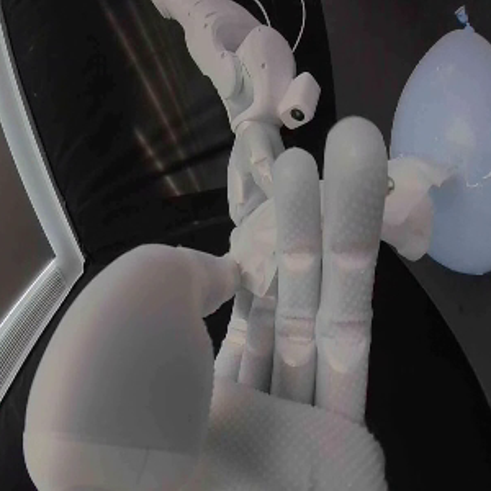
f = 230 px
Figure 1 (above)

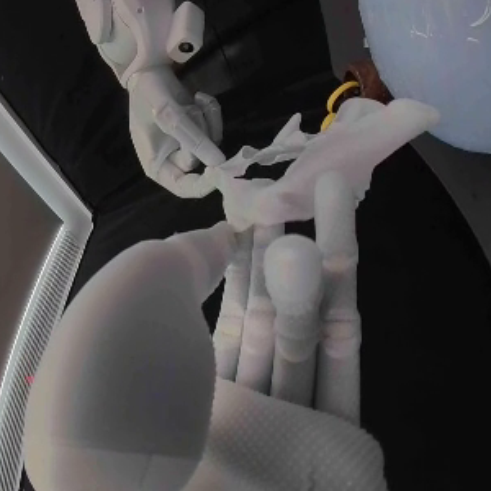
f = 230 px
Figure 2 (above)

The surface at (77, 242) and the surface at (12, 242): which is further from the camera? The surface at (77, 242).
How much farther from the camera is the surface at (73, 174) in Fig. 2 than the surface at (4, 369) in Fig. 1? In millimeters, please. 568 mm.
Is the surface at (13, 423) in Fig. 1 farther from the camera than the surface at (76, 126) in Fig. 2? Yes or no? No.
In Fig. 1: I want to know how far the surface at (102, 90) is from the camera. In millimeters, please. 945 mm.
